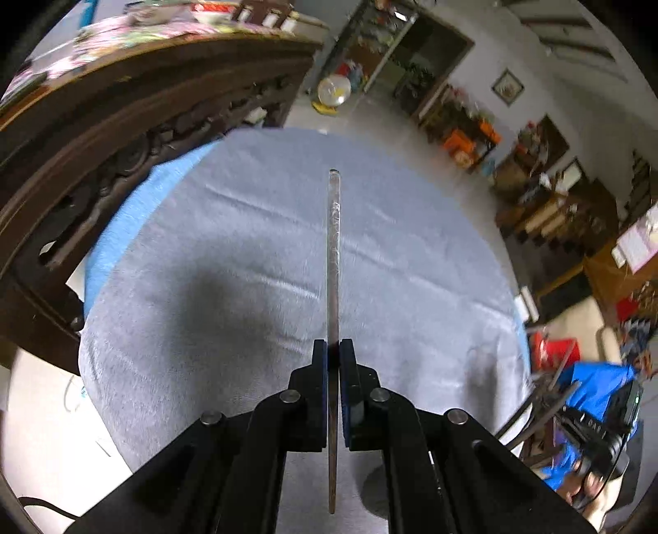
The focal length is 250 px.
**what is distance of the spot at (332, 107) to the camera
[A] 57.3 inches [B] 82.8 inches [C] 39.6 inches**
B

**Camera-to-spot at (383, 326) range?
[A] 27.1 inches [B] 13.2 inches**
B

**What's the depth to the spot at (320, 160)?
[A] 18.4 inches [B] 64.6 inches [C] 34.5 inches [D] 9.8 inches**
A

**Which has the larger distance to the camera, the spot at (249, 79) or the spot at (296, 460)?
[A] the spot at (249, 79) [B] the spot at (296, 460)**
A

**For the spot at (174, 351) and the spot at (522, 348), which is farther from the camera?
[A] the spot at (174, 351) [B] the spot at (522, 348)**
B

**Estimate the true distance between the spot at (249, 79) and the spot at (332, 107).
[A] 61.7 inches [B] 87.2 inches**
B

